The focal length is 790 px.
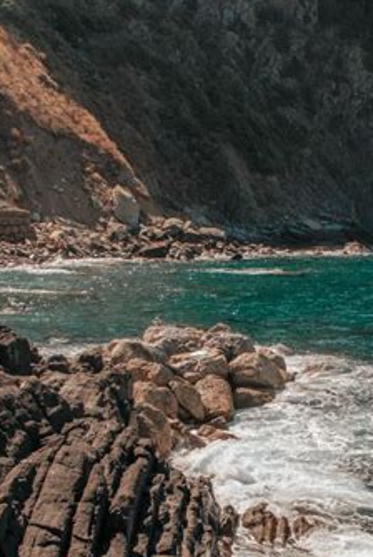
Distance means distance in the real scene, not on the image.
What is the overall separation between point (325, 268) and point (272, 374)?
117 ft

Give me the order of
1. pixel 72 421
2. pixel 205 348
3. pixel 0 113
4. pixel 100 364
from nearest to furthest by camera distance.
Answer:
pixel 72 421 → pixel 100 364 → pixel 205 348 → pixel 0 113

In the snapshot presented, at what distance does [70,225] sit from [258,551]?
169 ft

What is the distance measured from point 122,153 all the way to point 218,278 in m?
22.5

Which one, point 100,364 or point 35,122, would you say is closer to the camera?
point 100,364

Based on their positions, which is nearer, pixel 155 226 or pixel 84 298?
pixel 84 298

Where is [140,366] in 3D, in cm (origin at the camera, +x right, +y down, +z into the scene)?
(-152, 298, 2652)

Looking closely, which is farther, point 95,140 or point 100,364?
point 95,140

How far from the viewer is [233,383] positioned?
29318 mm

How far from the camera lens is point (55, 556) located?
11.1 metres

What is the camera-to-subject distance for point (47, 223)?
215 feet

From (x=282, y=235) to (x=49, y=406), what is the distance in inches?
2573

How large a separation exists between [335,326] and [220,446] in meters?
19.3

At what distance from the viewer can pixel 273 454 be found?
23.0 meters

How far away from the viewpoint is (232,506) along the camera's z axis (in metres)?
18.9

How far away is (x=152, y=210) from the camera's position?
72963 mm

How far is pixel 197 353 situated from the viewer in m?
30.4

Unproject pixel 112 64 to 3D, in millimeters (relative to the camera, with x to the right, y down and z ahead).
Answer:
(-7116, -21005, 82481)

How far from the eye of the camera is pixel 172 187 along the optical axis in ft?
254

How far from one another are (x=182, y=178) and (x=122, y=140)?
682 centimetres

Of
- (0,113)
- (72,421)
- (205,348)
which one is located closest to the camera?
(72,421)

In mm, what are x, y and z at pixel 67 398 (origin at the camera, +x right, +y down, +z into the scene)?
(-2619, 2668, 17590)

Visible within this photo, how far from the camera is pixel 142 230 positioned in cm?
6944
